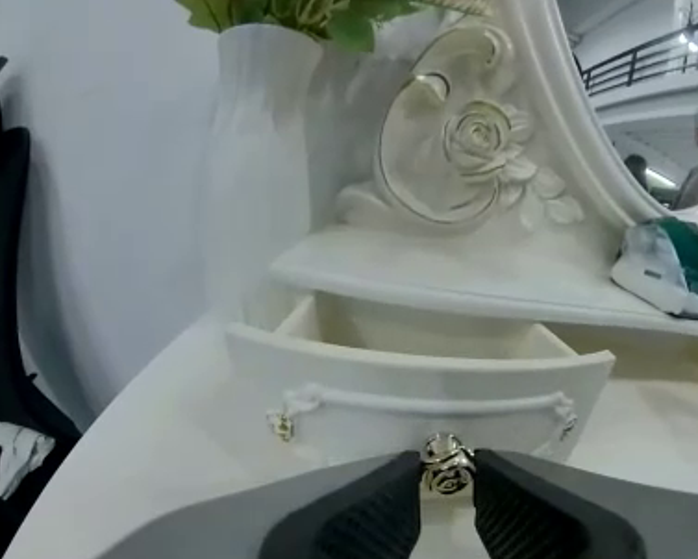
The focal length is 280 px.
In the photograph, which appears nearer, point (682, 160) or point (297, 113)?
point (297, 113)

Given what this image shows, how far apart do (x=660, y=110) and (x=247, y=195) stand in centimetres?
462.7

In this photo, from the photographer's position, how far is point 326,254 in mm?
196

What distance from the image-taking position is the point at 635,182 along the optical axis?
18.3 centimetres

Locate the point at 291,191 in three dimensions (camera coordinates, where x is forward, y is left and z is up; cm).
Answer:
(22.3, 4.5, 6.7)

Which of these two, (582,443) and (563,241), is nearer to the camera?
(582,443)

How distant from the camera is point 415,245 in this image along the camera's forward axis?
0.783ft

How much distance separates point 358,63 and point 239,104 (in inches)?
5.50

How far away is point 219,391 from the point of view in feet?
0.654

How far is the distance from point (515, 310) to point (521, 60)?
0.225m

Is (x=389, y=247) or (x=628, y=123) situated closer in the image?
(x=389, y=247)

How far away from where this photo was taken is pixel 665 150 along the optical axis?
82.45 inches

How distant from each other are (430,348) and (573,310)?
9.7 centimetres

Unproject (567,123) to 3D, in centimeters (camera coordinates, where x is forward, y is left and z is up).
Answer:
(18.9, -18.4, 15.4)

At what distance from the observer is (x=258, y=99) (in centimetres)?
18.3

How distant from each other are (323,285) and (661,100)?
4.601 metres

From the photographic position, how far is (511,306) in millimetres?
140

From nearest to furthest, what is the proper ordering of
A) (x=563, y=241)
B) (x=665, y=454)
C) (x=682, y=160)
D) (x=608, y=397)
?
1. (x=665, y=454)
2. (x=608, y=397)
3. (x=563, y=241)
4. (x=682, y=160)

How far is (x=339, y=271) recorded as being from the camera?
0.167 meters

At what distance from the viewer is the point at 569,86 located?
17.6 centimetres

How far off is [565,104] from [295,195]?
0.248m

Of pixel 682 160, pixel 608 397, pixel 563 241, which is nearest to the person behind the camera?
pixel 608 397

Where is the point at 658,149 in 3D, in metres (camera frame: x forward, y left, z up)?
(2.148, -3.911, 2.037)
